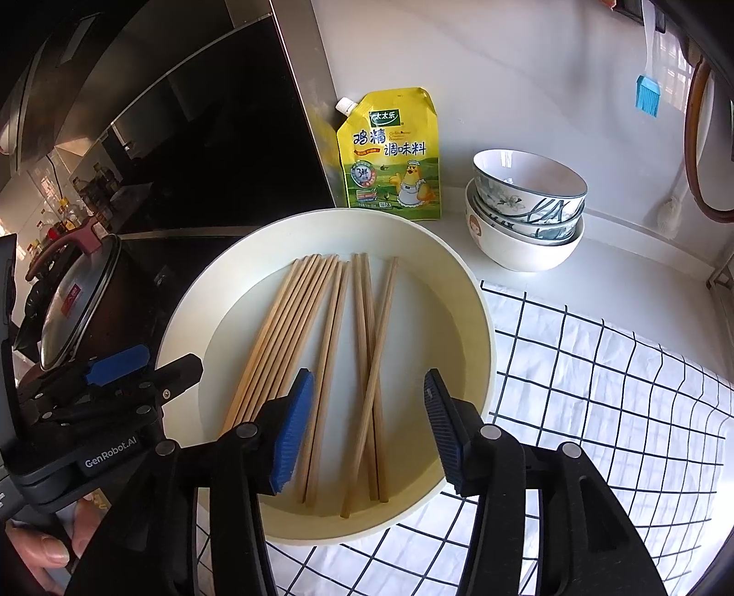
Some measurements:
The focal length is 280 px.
Operator: camera to the surface at x=436, y=309 distance pls
Round it.
Robot: Approx. 25 cm.
Operator: Need the camera-distance difference: the surface at x=428, y=153 minus the surface at x=538, y=175. Round it.
Robot: Approx. 6 cm.
Operator: Depth estimate for the surface at x=600, y=245, please. Round it.
Robot: Approx. 29 cm.
